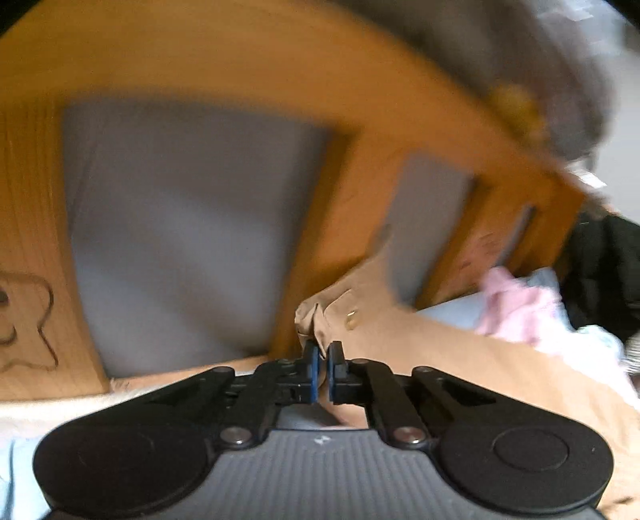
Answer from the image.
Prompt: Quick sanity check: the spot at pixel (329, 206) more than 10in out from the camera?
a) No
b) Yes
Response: a

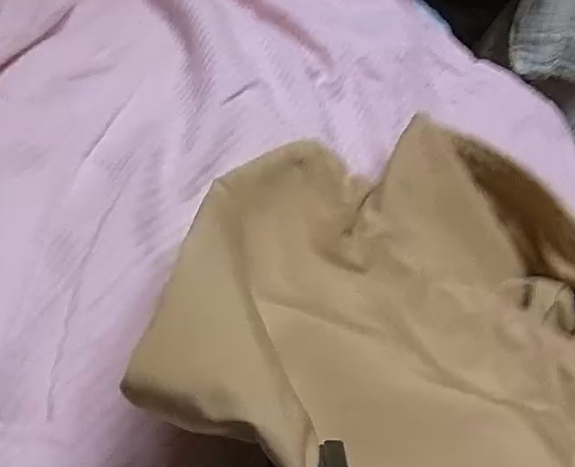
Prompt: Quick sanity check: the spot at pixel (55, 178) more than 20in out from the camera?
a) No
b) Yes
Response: a

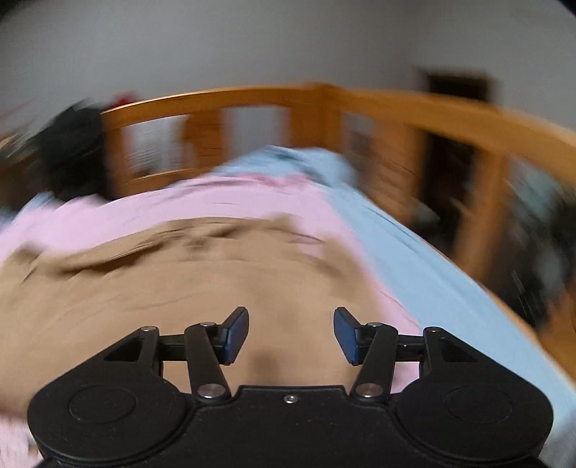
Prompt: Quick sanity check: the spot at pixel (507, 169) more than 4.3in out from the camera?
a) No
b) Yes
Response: b

